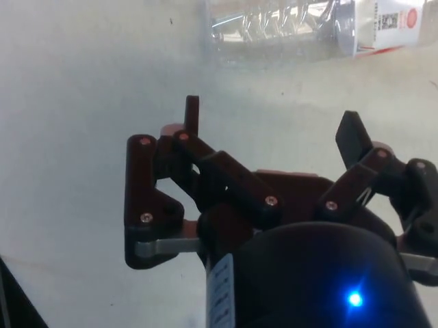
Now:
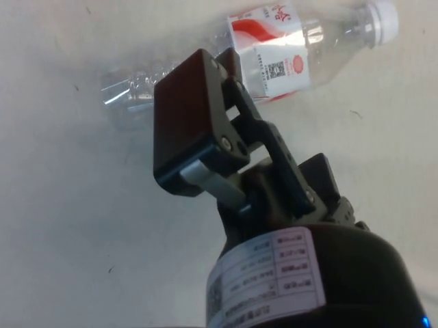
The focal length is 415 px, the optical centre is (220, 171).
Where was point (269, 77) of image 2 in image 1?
[381, 28]
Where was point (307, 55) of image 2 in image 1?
[423, 10]
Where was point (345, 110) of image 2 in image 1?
[425, 79]
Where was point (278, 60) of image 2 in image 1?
[393, 11]
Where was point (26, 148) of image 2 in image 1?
[108, 78]
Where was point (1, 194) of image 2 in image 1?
[71, 123]
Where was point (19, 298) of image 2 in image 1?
[61, 234]
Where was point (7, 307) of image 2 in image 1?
[46, 242]
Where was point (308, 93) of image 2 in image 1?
[395, 57]
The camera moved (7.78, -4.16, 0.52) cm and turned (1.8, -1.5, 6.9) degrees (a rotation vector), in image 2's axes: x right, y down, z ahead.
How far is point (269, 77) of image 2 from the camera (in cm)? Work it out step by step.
Match in image 1: (381, 28)
Lens distortion: small
Without the rotation = (381, 28) rotated by (-1.8, 1.5, -6.9) degrees = (374, 22)
Disparity in x = 374 − 269 = 105 px
Pixels from centre = 374 − 220 = 154 px
Depth = (focal length × move right − pixels from centre × move ahead) ÷ disparity = (415 × 7.78 − 154 × 0.52) ÷ 105 = (3228.7 − 80.08) ÷ 105 = 3148.62 ÷ 105 = 30.0 cm
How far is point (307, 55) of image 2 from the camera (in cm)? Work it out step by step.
Match in image 1: (423, 10)
Lens distortion: small
Without the rotation = (423, 10) rotated by (-1.8, 1.5, -6.9) degrees = (414, -1)
Disparity in x = 414 − 307 = 107 px
Pixels from centre = 414 − 220 = 194 px
Depth = (focal length × move right − pixels from centre × move ahead) ÷ disparity = (415 × 7.78 − 194 × 0.52) ÷ 107 = (3228.7 − 100.88) ÷ 107 = 3127.82 ÷ 107 = 29.2 cm
